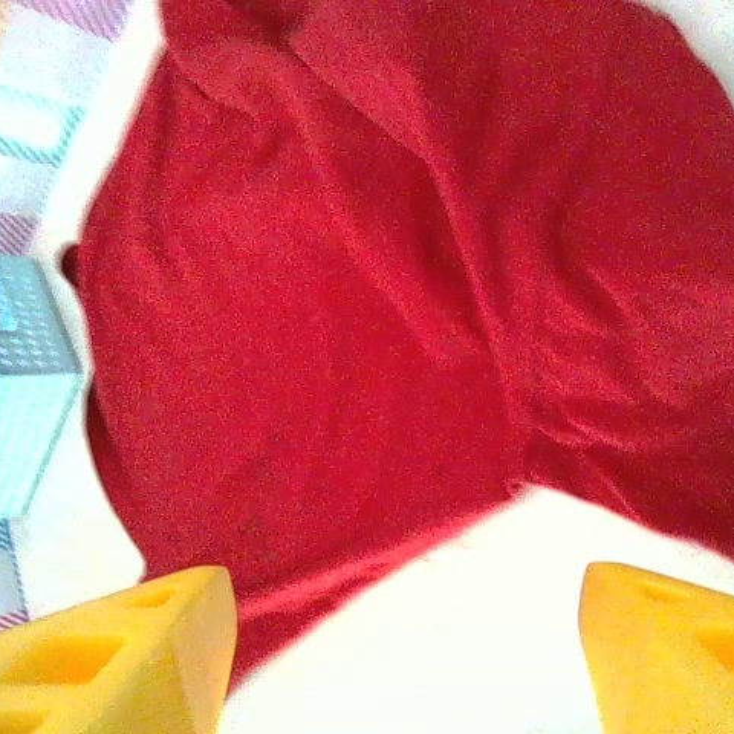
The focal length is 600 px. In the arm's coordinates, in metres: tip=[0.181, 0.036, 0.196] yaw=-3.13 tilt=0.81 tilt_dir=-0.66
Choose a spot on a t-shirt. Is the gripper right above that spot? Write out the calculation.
T-shirt: pixel (418, 291)
Going straight down, the gripper lands at: (700, 459)
Offset right in the image ≈ -0.135 m
Offset up in the image ≈ 0.079 m
Image right, in the arm's axes = (cos(yaw), sin(yaw)) = (cos(-3.13), sin(-3.13)) = (-1.000, -0.012)
Image up, in the arm's axes = (-sin(yaw), cos(yaw)) = (0.012, -1.000)
Move = offset right × image right + offset up × image up = -0.135 × (-1.000, -0.012) + 0.079 × (0.012, -1.000) = (0.136, -0.077) m
New position = tip + move = (0.181, 0.036) + (0.136, -0.077) = (0.317, -0.041) m
Length of the move = √(0.136² + (-0.077)²) = 0.156 m
Lined up (within 0.02 m)? 0.156 ≥ 0.02, so no
